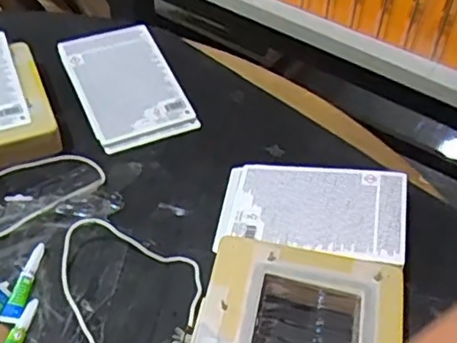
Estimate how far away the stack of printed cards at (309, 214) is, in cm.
59.7
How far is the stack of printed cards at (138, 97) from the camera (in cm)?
71.8
